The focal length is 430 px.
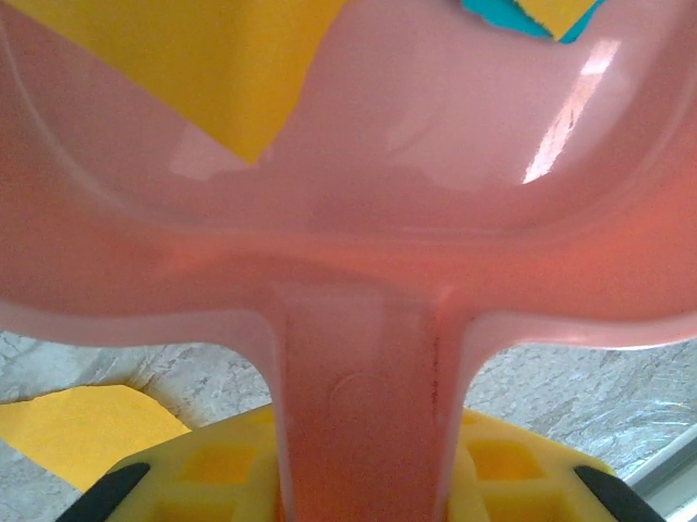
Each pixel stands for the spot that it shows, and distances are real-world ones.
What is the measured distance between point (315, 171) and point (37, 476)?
143mm

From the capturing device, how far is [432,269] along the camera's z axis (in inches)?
2.78

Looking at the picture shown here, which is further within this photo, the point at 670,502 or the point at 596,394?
the point at 670,502

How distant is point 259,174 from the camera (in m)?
0.085

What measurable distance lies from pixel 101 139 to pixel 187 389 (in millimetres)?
74

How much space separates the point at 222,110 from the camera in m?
0.078

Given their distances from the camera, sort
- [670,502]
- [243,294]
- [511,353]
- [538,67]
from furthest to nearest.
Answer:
[670,502] → [511,353] → [538,67] → [243,294]

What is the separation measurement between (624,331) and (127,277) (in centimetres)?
7.4

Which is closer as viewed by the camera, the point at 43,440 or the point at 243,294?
the point at 243,294

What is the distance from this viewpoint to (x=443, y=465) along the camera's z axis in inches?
2.35

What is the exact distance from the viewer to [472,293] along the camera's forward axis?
0.064m

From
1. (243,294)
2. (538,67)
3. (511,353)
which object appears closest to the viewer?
(243,294)

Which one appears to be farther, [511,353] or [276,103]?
[511,353]

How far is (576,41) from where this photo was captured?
0.079 m

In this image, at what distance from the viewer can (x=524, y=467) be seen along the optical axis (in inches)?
2.70

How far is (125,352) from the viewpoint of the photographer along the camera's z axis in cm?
11.6

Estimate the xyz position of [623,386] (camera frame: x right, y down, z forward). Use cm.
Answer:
(8.7, 4.0, 13.7)

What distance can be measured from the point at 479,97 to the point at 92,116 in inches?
2.93

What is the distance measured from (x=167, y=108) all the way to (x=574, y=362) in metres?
0.129

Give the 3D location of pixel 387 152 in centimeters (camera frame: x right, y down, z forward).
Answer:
(0.7, -2.1, 8.4)

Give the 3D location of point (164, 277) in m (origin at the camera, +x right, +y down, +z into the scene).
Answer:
(-0.030, 0.003, 0.067)

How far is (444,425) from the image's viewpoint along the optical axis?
2.31 inches

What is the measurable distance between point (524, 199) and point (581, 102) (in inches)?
0.84
